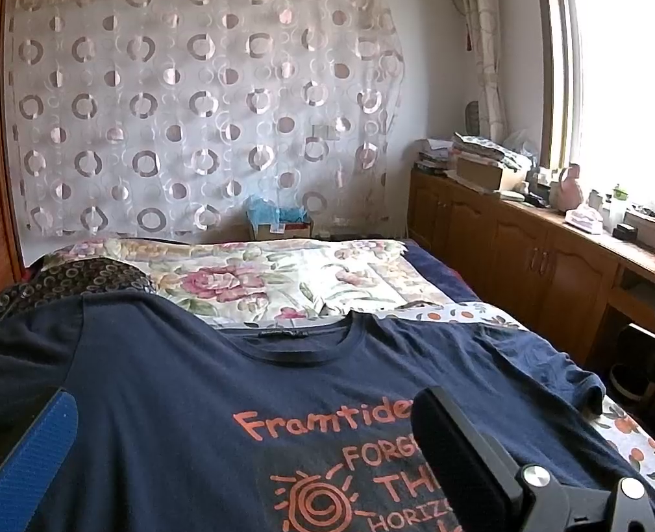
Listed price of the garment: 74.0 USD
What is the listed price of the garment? The listed price of the garment is 74.0 USD.
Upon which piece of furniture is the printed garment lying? On the bed
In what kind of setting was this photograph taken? It was taken in a bedroom.
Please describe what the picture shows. A navy T-shirt with orange printed lettering and a spiral sun design is spread out before a gripper, with floral bedding, a circle-patterned curtain and a wooden cabinet beneath a bright window behind it.
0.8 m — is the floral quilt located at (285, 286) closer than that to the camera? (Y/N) N
